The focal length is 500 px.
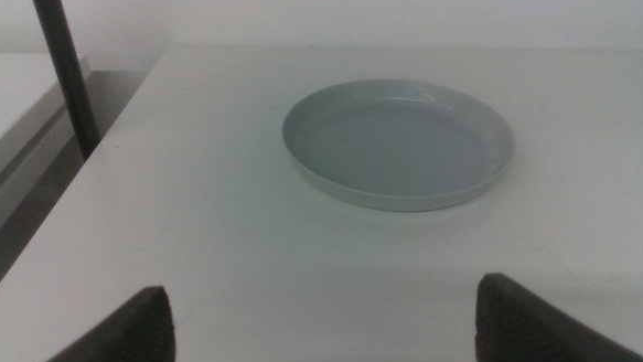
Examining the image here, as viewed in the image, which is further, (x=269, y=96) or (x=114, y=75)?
(x=114, y=75)

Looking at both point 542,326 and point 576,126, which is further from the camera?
point 576,126

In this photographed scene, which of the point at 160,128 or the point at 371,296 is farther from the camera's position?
the point at 160,128

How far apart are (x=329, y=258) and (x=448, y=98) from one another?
0.23 meters

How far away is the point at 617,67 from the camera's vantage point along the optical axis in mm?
553

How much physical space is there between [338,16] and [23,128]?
34.8 centimetres

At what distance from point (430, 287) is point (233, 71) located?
0.36 metres

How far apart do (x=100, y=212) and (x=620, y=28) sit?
1.861ft

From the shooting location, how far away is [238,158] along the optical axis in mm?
408

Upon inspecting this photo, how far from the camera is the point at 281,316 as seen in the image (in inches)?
10.88

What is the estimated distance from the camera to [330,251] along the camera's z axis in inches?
12.59

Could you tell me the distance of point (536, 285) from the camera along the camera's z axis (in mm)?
293

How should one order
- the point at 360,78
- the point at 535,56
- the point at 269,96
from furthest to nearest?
the point at 535,56
the point at 360,78
the point at 269,96

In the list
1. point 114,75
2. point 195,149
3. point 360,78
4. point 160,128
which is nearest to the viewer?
point 195,149

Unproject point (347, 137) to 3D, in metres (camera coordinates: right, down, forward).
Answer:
(0.023, -0.038, 0.433)

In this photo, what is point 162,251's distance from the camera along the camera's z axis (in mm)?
320

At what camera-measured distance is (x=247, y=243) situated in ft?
1.07

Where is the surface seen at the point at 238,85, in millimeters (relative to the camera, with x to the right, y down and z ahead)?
(-86, -99, 522)

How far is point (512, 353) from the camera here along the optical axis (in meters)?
0.10

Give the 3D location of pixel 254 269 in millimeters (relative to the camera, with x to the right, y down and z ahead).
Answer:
(-41, 55, 306)

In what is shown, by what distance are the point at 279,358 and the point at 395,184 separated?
0.556 feet

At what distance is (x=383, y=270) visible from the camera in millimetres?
304

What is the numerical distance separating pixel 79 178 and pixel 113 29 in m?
0.29
